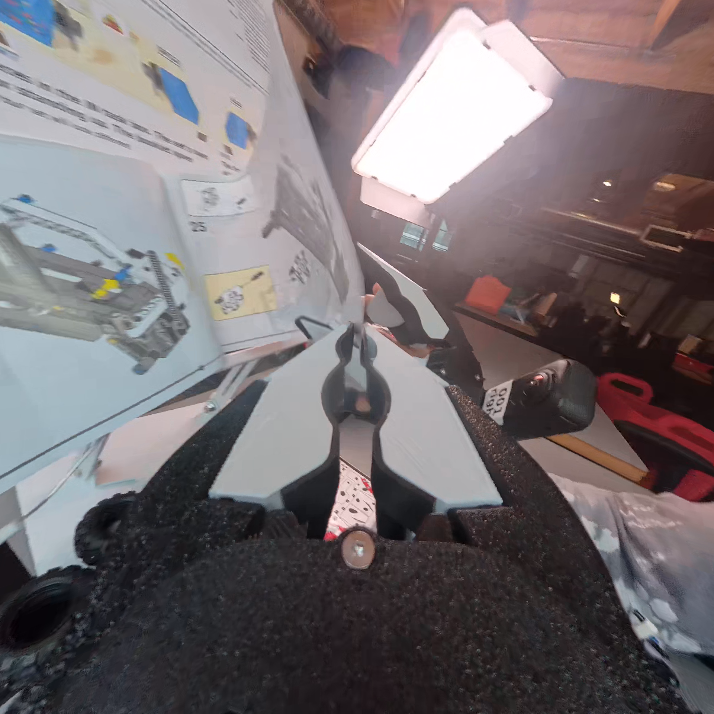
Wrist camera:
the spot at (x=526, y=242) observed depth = 435 cm
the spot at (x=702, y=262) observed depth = 370 cm
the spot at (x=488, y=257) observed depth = 456 cm
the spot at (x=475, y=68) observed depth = 40 cm
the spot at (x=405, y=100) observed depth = 44 cm
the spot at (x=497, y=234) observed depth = 445 cm
